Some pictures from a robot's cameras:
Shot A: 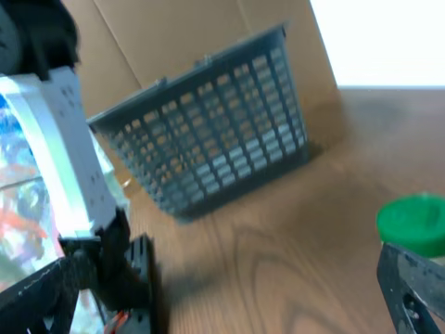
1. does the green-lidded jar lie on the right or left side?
right
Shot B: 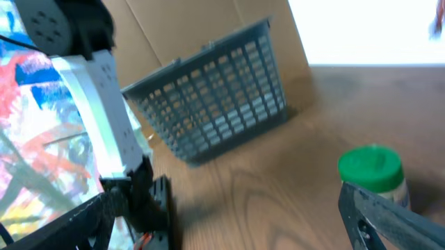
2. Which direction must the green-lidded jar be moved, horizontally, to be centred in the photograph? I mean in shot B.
left
